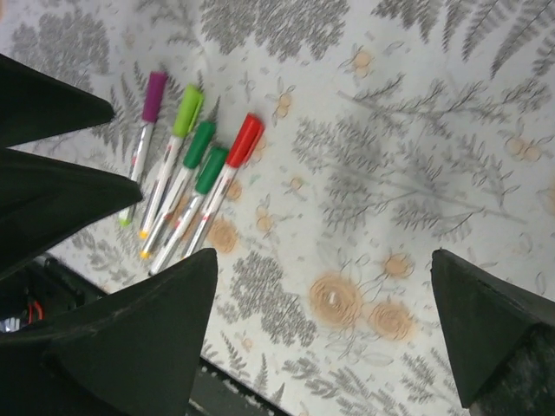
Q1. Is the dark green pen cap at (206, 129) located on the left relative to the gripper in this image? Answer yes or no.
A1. Yes

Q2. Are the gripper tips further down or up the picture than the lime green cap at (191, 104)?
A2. Down

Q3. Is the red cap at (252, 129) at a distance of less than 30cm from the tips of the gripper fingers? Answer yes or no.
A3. Yes

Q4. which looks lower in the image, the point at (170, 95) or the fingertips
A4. The fingertips

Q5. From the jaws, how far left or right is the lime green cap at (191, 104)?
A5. Left by 10.4cm

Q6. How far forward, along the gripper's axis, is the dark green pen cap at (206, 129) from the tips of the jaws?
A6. ~14.9cm

